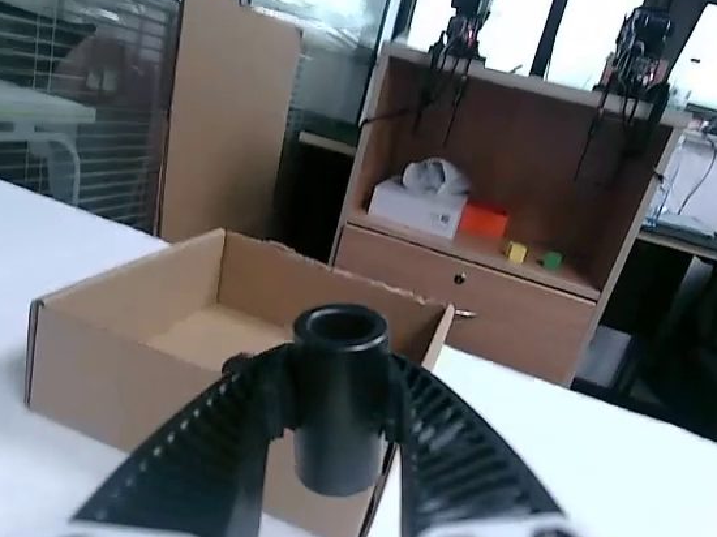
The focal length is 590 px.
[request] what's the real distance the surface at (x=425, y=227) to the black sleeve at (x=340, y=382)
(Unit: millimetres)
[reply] About 1074 mm.
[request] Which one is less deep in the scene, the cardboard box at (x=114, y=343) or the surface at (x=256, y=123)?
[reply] The cardboard box at (x=114, y=343).
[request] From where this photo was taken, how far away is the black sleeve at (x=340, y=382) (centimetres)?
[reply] About 11.6 cm.
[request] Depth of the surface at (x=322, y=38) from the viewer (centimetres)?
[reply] About 175.5 cm.
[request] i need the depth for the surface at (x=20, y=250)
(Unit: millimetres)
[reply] About 385 mm.
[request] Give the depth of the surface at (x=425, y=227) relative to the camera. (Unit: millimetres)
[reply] About 1176 mm.
